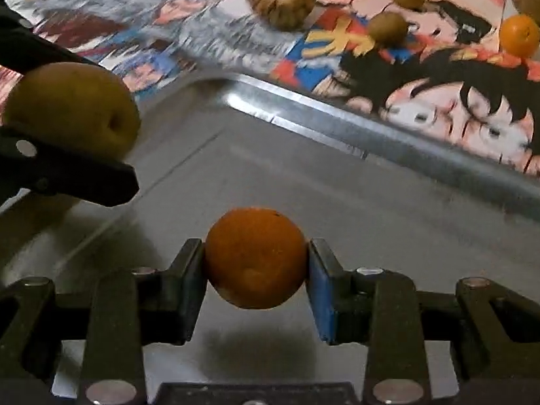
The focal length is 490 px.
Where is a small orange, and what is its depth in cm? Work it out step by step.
Location: (255, 260)
Opposite edges: (255, 208), (255, 308)
Apparent size = 308 - 208 = 100 px
Actual size ≈ 2.9 cm
Distance from the camera = focal length · actual size / apparent size = 490 · 2.9 / 100 = 14.2 cm
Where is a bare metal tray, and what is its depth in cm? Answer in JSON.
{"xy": [433, 212], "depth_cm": 21.8}
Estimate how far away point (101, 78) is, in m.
0.175
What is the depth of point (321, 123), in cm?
26.5
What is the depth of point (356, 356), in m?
0.166
